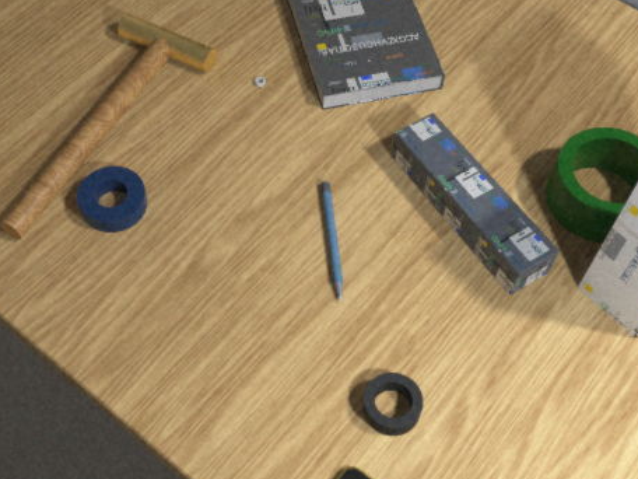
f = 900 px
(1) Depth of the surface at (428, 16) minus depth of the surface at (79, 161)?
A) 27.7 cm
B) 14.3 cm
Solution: B
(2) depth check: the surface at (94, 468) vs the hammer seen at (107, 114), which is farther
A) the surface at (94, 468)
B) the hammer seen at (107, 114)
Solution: A
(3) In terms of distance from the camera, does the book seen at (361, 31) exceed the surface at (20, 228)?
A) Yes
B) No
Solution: A
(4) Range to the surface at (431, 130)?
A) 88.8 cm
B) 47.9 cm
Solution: A
